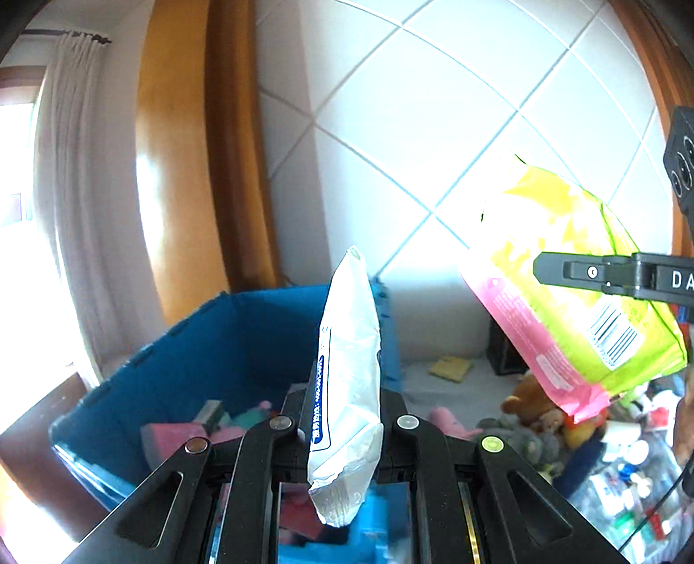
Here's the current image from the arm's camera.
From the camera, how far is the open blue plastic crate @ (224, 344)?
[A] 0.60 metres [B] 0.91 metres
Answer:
A
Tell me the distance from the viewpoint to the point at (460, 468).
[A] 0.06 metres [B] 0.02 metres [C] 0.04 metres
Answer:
A
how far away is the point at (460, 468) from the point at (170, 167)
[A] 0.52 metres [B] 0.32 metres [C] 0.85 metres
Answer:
C
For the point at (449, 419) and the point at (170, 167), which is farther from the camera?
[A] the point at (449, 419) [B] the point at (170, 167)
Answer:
B
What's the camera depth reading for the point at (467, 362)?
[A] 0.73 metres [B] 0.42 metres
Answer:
A
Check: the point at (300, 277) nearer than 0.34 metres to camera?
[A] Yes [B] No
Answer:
B
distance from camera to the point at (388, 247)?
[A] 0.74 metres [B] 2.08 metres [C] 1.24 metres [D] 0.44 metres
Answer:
A
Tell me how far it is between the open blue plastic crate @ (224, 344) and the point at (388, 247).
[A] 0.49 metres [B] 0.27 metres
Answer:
A
